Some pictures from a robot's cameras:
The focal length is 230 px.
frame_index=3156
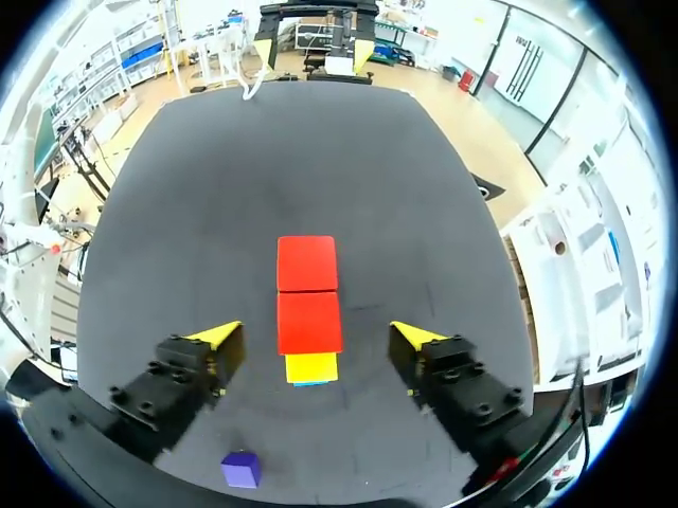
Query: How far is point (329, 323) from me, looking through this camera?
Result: 4.1 inches
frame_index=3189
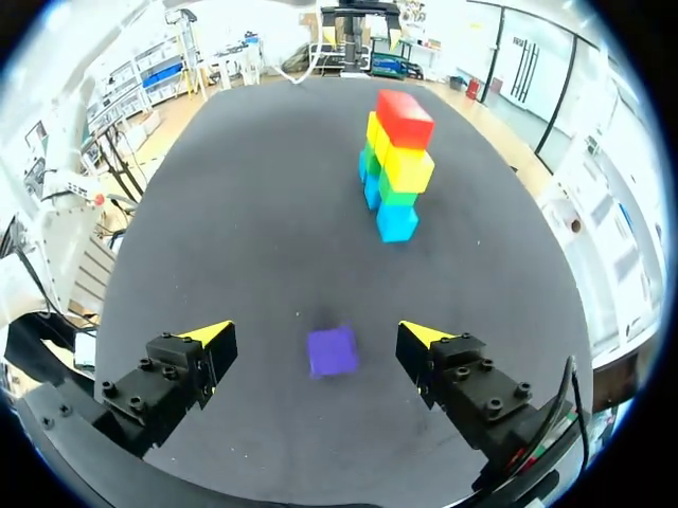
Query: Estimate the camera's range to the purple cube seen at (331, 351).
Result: 5.2 inches
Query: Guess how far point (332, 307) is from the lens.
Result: 7.1 inches
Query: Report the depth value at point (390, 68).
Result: 111.5 inches
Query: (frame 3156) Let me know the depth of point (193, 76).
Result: 84.2 inches
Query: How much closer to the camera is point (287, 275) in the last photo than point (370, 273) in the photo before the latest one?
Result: 1.8 inches
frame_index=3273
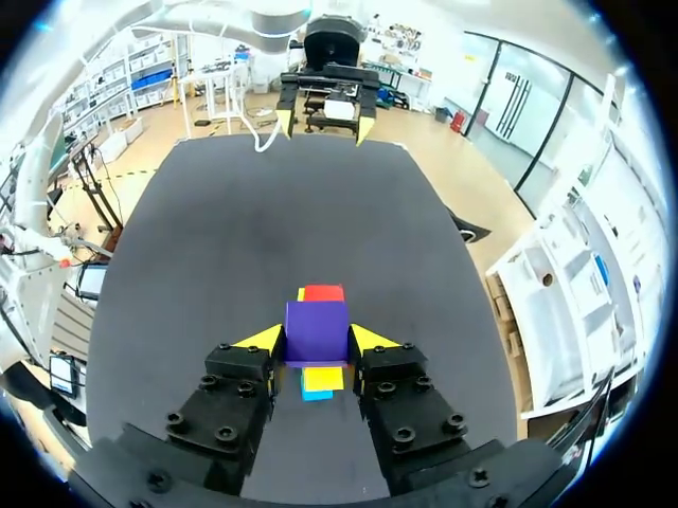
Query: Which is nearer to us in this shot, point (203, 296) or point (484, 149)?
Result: Point (203, 296)
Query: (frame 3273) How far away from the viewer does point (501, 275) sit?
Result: 46.8 inches
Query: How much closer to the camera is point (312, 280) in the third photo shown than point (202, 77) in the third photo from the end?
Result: 69.9 inches
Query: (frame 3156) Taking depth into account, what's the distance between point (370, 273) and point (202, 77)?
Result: 136.2 inches
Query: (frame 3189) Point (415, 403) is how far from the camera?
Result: 5.2 inches
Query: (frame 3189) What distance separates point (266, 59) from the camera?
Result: 105.9 inches
